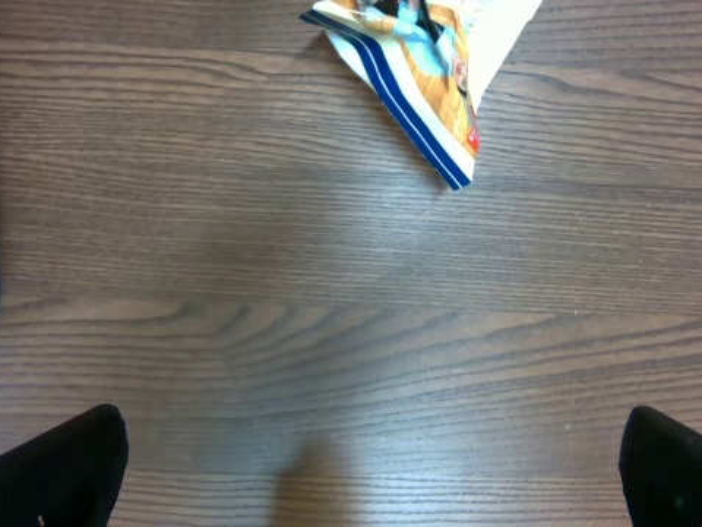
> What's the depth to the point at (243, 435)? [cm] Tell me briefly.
32.9 cm, roughly.
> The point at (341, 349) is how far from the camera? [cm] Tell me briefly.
The camera is 32.3 cm from the point at (341, 349).
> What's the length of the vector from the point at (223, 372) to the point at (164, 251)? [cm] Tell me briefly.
Just about 9.0 cm.
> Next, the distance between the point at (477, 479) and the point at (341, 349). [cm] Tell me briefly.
Straight line: 13.7 cm.
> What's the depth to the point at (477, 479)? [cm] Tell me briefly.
About 33.5 cm from the camera.
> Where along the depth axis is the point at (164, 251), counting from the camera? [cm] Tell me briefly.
I'd estimate 31.5 cm.
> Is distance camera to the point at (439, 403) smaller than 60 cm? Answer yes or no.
Yes
